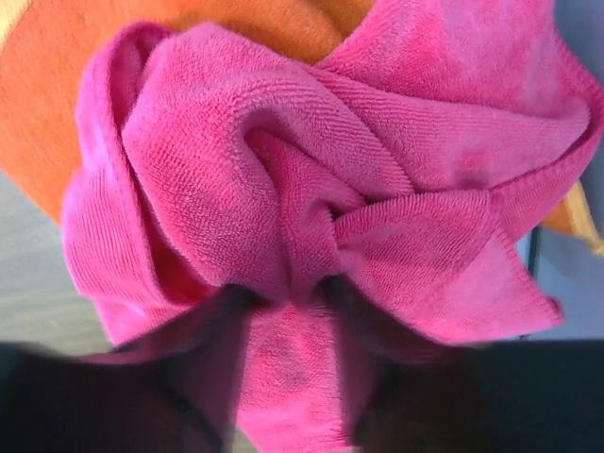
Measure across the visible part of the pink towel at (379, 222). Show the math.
Physical size ~ 18.3 cm
Edges: (65, 253), (554, 205)
Apparent size = sqrt((554 - 65)**2 + (253 - 205)**2) = 491 px
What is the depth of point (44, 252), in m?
0.191
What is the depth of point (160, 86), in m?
0.106
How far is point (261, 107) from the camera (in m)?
0.104
